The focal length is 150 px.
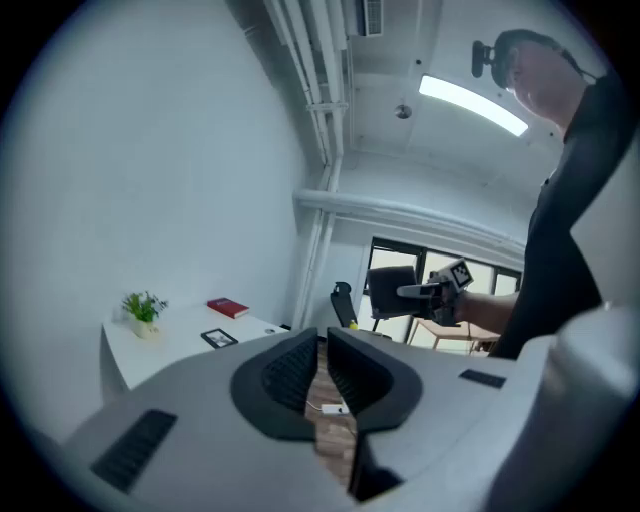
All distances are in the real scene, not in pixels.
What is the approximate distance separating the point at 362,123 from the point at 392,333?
3.361m

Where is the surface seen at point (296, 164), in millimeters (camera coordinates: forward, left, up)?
(1798, 302, 1197)

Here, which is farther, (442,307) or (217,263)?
(217,263)

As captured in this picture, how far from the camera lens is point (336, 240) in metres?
2.248

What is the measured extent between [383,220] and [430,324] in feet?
5.174

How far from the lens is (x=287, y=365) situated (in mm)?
74

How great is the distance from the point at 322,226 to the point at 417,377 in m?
2.183

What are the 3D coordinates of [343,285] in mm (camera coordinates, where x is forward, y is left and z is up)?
(1886, -292, -369)

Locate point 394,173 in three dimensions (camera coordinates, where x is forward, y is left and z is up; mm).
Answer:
(2043, -1148, 1275)

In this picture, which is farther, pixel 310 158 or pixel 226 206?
pixel 310 158

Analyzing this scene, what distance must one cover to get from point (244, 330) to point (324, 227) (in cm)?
172.5

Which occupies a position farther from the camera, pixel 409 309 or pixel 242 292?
pixel 242 292

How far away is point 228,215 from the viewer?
981mm

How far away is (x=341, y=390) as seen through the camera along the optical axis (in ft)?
0.282

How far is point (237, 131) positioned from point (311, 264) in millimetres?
1697

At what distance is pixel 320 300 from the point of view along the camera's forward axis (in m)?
2.189

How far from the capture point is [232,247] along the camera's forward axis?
1086 mm

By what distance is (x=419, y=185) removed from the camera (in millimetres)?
1962

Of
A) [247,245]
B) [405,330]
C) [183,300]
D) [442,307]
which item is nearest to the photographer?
[442,307]

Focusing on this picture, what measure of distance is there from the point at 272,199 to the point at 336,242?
1123 mm

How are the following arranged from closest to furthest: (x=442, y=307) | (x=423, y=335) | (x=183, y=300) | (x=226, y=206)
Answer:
(x=442, y=307) < (x=183, y=300) < (x=226, y=206) < (x=423, y=335)

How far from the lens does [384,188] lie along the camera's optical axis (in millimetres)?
2036

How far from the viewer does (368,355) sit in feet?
0.229
